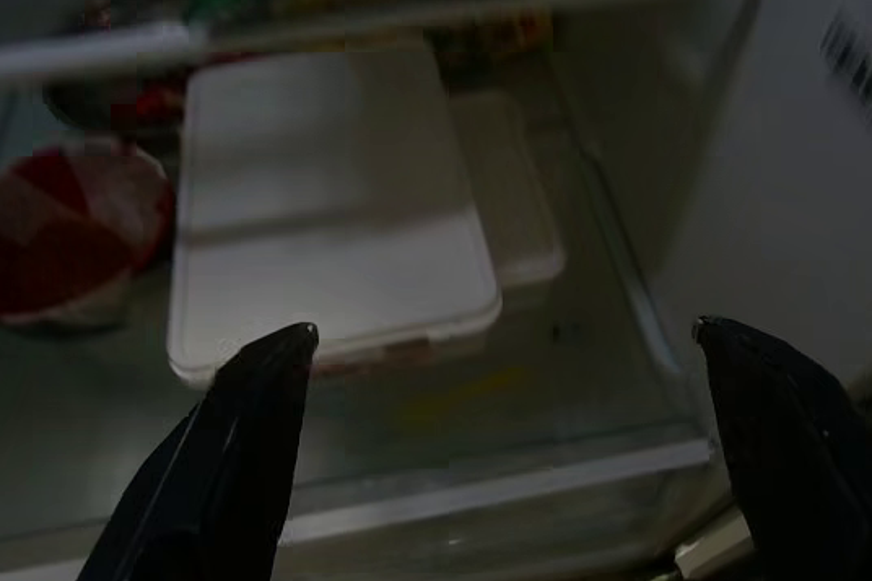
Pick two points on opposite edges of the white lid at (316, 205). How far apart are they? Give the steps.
True size ~ 13.4 cm
Edges: (179, 230), (467, 179)
Size in pixels = sqrt((467 - 179)**2 + (230 - 179)**2) = 292 px
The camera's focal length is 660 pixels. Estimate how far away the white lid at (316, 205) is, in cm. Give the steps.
Distance = focal length * true size / size in pixels = 660 * 13.4 / 292 = 30.3 cm
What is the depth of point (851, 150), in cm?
18.2
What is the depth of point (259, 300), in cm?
27.6
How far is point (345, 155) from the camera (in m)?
0.319
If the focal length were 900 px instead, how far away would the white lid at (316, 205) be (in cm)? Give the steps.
Distance = focal length * true size / size in pixels = 900 * 13.4 / 292 = 41.3 cm
